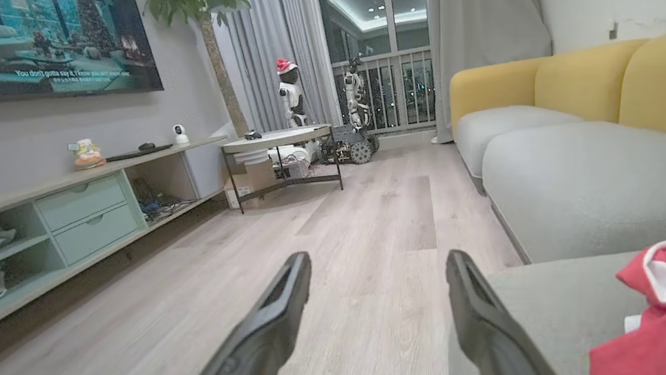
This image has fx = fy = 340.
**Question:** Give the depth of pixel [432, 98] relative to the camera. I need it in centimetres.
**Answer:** 369.8 centimetres

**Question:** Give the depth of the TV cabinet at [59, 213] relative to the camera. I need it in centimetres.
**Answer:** 154.7 centimetres

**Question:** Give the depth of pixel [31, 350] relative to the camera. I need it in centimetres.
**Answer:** 131.2 centimetres

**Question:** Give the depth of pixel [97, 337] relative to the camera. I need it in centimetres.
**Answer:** 128.7 centimetres

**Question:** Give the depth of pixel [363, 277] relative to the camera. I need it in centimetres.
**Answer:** 125.8 centimetres

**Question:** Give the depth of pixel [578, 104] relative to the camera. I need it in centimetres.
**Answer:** 173.1 centimetres

